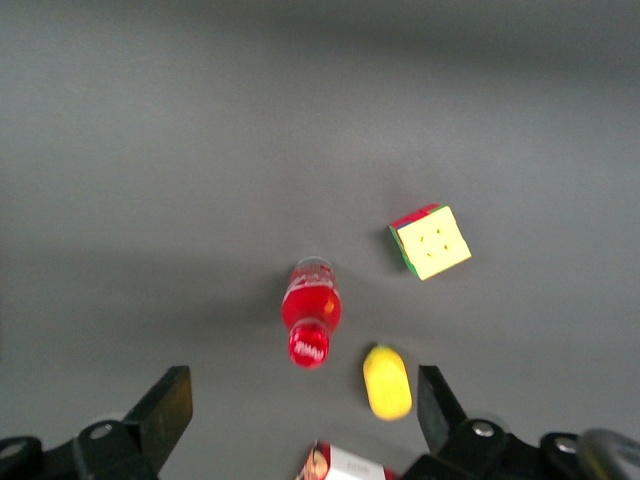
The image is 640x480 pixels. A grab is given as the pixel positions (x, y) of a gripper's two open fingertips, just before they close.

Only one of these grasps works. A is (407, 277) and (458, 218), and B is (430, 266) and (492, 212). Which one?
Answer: A

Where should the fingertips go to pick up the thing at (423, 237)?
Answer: [[391, 255], [458, 221]]

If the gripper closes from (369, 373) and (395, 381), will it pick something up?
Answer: No

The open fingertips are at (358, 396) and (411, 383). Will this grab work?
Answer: Yes

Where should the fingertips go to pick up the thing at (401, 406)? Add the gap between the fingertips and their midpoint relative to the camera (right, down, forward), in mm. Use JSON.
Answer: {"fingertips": [[354, 380], [412, 375]], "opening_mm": 62, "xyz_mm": [62, 145, 405]}

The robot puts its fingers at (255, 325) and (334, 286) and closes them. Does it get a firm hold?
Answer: No

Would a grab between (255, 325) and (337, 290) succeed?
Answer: No

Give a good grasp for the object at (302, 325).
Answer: [[275, 320], [343, 321]]

